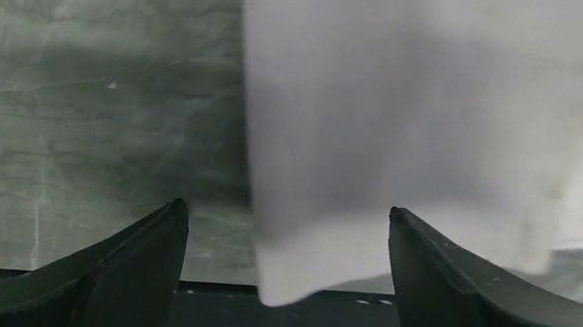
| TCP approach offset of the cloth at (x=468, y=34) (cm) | 3 |
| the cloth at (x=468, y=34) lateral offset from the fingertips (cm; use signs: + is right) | 5 |
